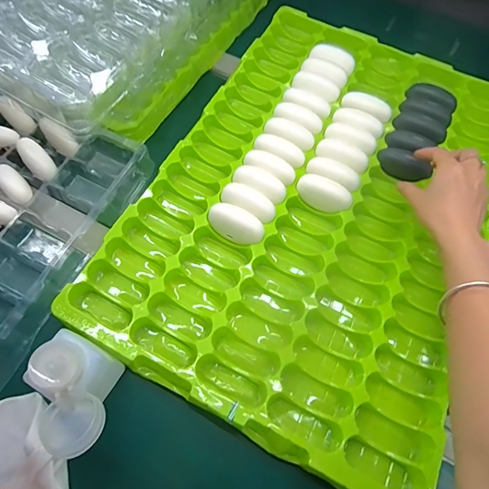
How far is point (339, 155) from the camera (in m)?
0.46
